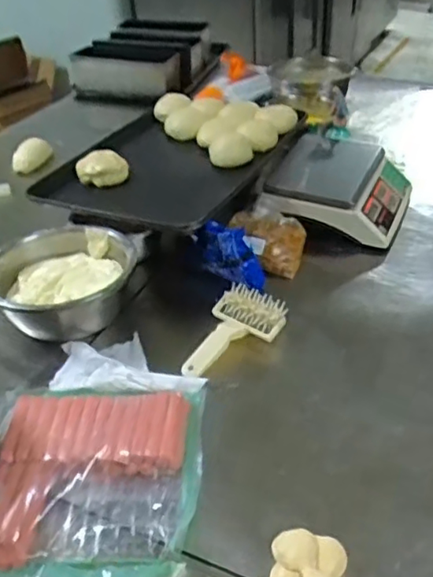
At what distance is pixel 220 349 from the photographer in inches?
34.61

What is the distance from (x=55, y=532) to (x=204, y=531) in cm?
17.5

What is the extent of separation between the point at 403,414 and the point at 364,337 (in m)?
0.168

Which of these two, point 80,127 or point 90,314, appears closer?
point 90,314

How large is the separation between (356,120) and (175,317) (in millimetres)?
824

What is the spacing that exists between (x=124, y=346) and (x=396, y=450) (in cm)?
43.8

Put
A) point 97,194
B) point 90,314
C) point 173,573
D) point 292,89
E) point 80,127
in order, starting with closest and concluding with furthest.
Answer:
point 173,573
point 90,314
point 97,194
point 292,89
point 80,127

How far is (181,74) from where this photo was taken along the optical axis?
5.707ft

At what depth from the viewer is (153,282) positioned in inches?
44.64

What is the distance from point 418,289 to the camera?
3.328 ft

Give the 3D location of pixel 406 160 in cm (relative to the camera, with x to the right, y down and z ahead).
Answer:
(54.9, -36.5, 167.5)

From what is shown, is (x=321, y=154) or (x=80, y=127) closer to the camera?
(x=321, y=154)

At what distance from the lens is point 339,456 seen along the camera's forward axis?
75.2cm

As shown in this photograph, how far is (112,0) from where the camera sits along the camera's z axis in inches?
97.60

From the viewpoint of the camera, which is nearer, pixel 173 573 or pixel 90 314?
pixel 173 573

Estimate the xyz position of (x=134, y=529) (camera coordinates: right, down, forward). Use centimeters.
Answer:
(-9.5, 28.0, 65.9)

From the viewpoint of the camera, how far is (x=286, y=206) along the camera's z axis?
1.143 meters

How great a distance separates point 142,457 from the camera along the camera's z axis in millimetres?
722

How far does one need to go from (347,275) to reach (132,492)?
58.2cm

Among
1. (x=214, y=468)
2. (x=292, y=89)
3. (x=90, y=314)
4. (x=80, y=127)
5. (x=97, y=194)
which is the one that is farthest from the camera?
(x=80, y=127)

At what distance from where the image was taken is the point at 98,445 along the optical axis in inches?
28.53

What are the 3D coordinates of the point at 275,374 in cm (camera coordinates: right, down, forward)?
(9.1, 13.3, 88.1)

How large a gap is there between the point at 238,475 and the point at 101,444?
0.585ft
